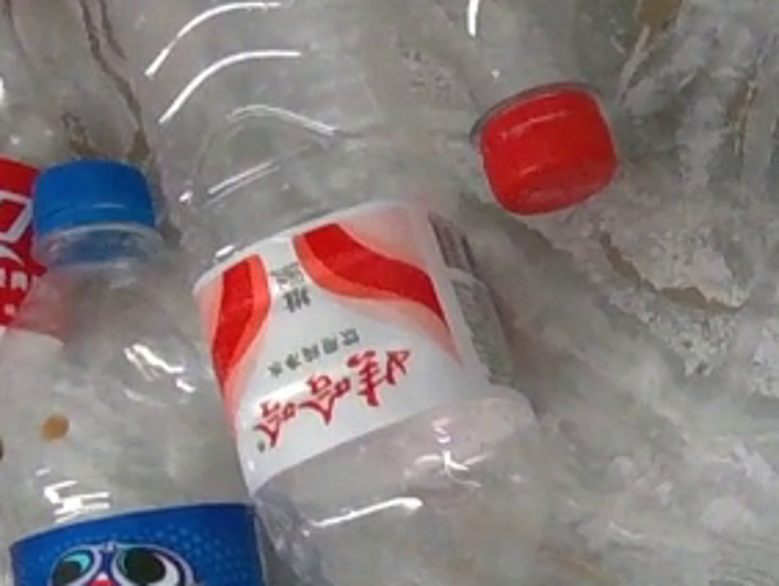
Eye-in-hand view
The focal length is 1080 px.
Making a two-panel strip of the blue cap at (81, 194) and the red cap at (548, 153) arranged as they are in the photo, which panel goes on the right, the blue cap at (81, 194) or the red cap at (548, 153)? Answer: the red cap
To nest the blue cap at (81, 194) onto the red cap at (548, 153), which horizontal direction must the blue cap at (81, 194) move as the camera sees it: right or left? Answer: right
